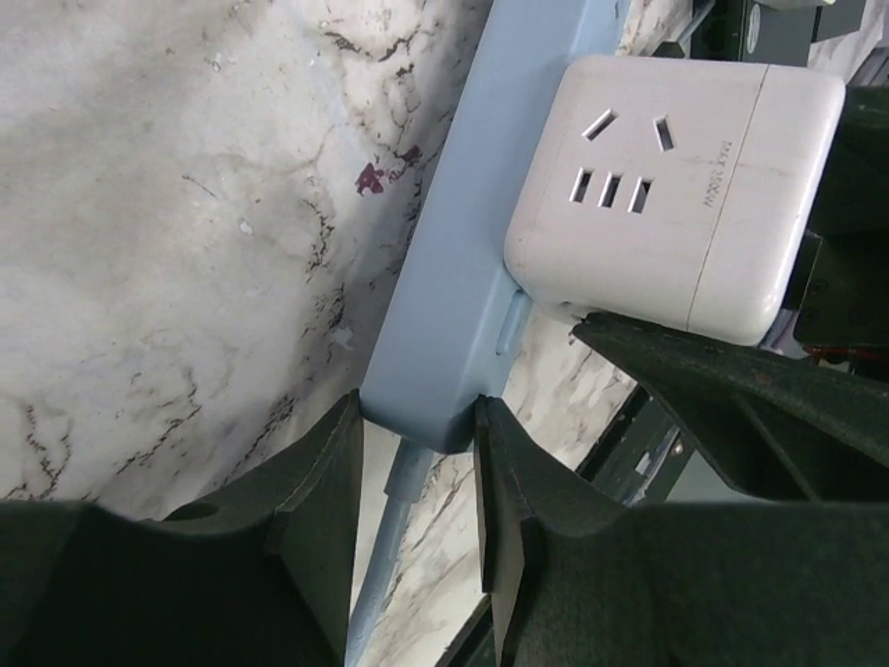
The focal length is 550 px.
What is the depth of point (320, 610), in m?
0.093
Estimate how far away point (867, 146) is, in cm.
13.6
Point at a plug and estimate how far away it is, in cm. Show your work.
Location: (671, 184)
Edges: (532, 164), (807, 213)
Span in pixels = sqrt((807 - 532)^2 + (213 - 164)^2) = 279 px
Physical span: about 5.6 cm
Depth = focal length * physical span / span in pixels = 550 * 5.6 / 279 = 11.0 cm
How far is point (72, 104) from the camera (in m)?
0.102
